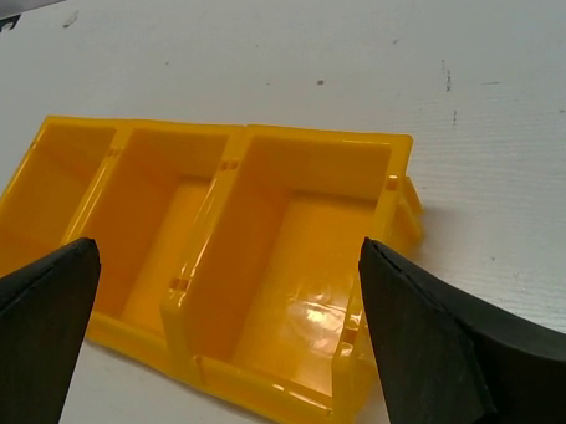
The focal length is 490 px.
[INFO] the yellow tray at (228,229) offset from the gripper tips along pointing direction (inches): 4.4
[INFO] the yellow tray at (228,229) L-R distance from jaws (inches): 0.3 to the left
